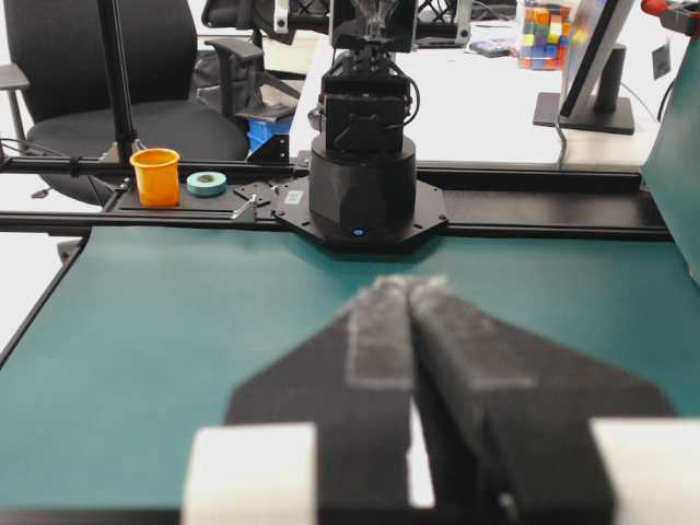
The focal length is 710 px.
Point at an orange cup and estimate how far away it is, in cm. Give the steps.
Position in the image: (156, 176)
Opposite edges: (136, 178), (178, 178)
Apparent size = 178 - 136 = 42 px
Real size: about 4.8 cm
Depth = focal length * real size / apparent size = 710 * 4.8 / 42 = 81.1 cm
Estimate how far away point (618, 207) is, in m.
0.885
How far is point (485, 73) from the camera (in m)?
1.412
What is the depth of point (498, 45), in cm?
158.2
